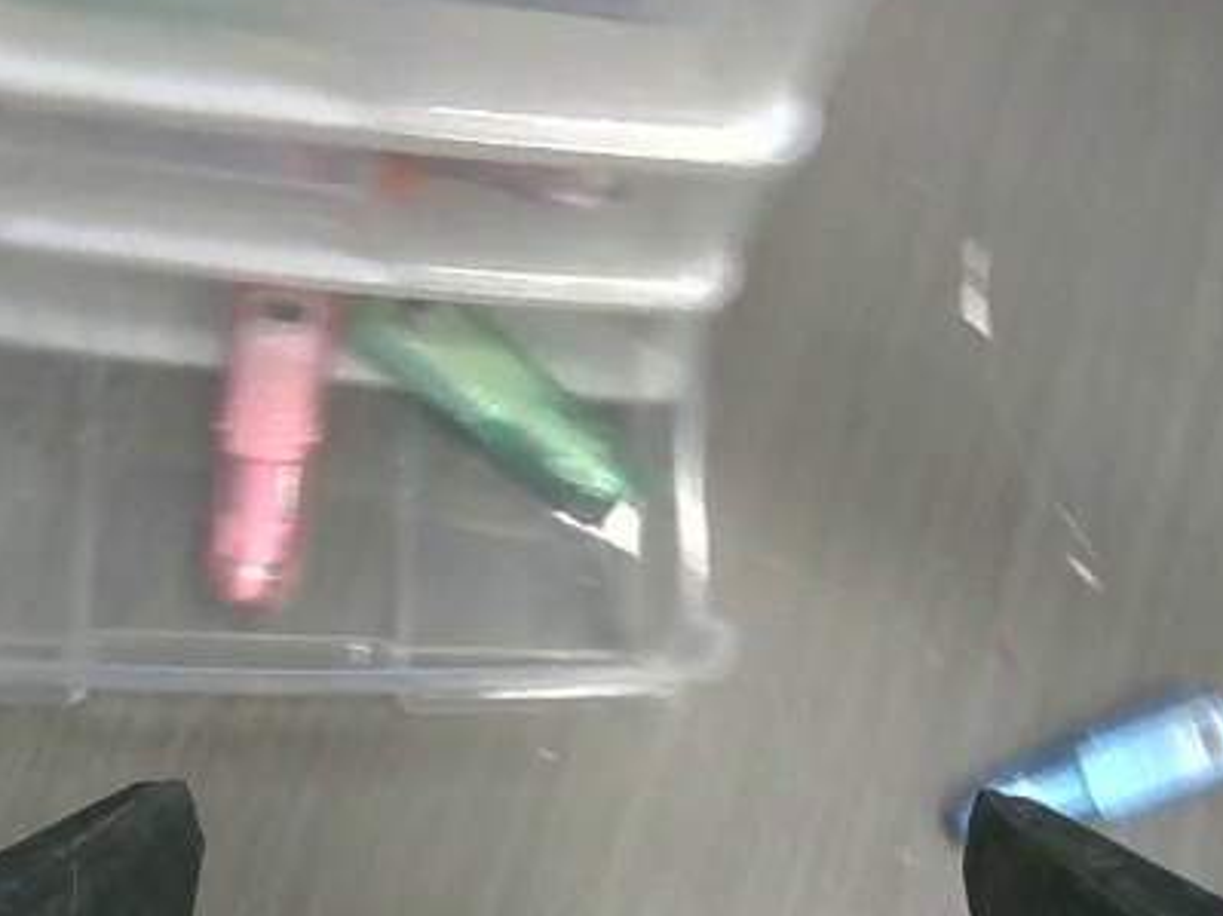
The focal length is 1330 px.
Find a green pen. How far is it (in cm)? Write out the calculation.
Location: (433, 344)
Edge pixels: (483, 448), (544, 371)
Apparent size = √((544 - 483)² + (448 - 371)²) = 98 px
Real size ≈ 2.6 cm
Depth = focal length · real size / apparent size = 1330 · 2.6 / 98 = 35.3 cm
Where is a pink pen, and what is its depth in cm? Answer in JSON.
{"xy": [289, 320], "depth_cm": 34.6}
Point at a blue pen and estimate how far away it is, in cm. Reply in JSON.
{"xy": [1166, 755], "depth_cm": 36.4}
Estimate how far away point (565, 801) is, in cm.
35.6
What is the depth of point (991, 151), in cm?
40.1
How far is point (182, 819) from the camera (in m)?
0.15
